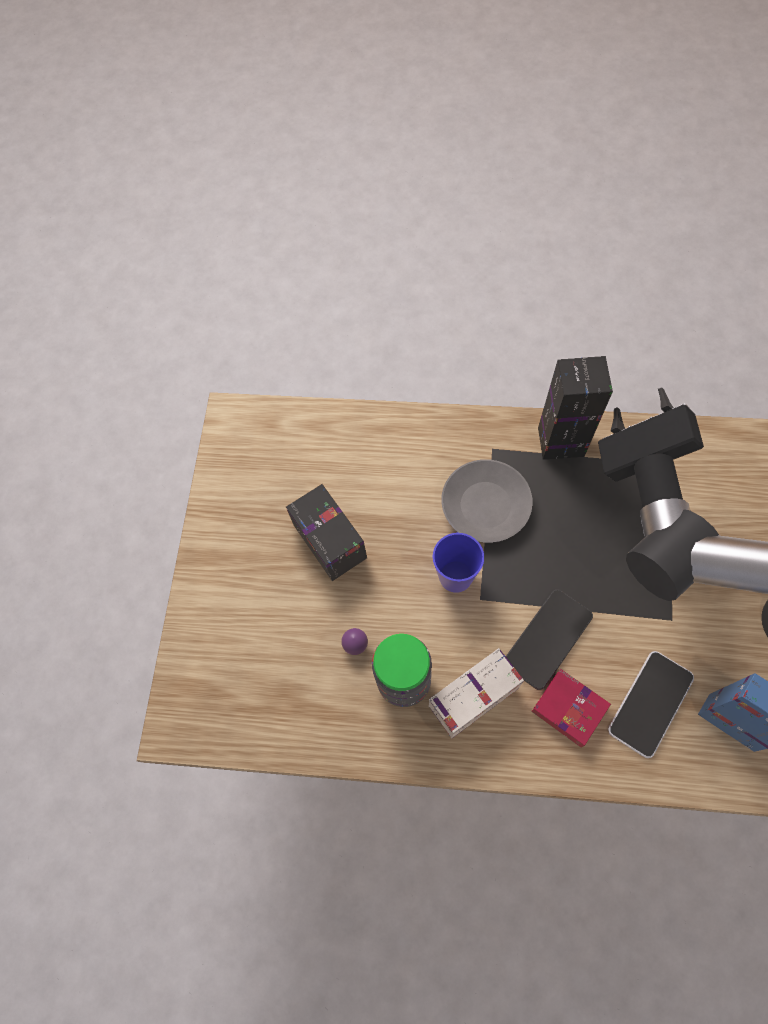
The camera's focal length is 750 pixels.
the plate at (487,500) depth (from camera) - 4.3 feet.
shallower of the jar at (402,669) and the spot at (757,268) - The jar at (402,669).
the spot at (759,253) rearward offset from the phone at (651,704) - 4.5 feet.
the spot at (643,458) distance to camera - 3.6 feet.
the spot at (525,487) / the jar at (402,669) distance - 1.4 feet.
the box at (574,406) observed depth - 3.8 feet.
